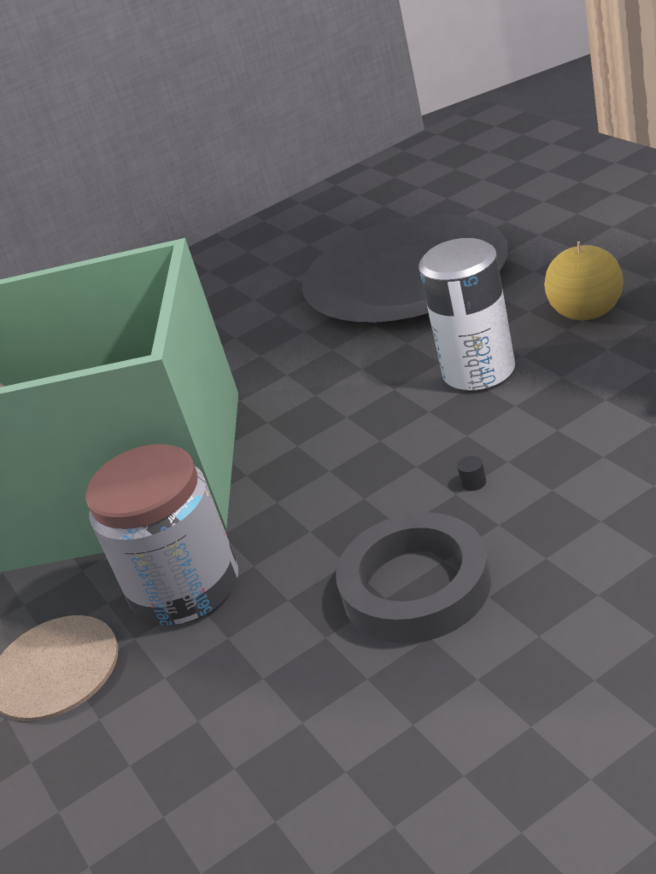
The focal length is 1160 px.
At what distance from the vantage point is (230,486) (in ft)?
3.298

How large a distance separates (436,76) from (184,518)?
3.480m

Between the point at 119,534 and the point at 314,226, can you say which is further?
the point at 314,226

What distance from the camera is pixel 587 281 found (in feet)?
3.406

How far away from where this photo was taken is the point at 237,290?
1293 millimetres

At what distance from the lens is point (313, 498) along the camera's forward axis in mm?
965

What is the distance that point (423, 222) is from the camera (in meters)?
1.289

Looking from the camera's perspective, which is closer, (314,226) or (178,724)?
(178,724)

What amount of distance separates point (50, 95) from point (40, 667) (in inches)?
32.42

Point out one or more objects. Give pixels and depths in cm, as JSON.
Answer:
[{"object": "cap", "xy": [471, 473], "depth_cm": 91.4}, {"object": "jar", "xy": [161, 534], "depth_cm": 82.5}]

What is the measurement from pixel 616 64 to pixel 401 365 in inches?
58.55

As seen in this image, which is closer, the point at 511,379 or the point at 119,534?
the point at 119,534

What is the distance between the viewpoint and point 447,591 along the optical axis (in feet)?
2.651

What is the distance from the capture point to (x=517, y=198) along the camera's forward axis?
1.311 m

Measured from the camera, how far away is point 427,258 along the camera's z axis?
992mm

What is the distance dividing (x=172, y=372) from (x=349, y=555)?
0.634ft

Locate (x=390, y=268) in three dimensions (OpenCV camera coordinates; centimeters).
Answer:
(6.7, -18.0, 124.2)

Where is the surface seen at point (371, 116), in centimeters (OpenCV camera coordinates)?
(6.3, -46.6, 169.0)
